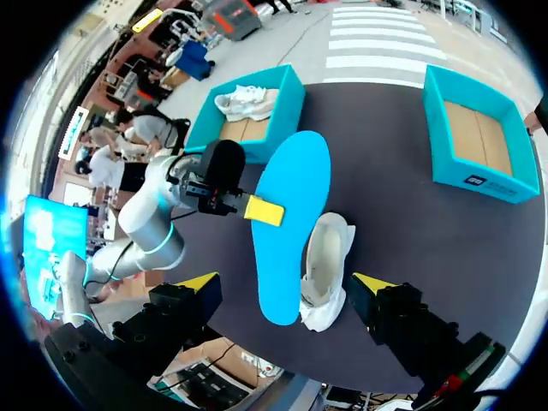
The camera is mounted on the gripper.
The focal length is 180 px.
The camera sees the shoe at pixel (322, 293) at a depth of 33.3 centimeters.
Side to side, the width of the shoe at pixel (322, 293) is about 7.7 centimeters.
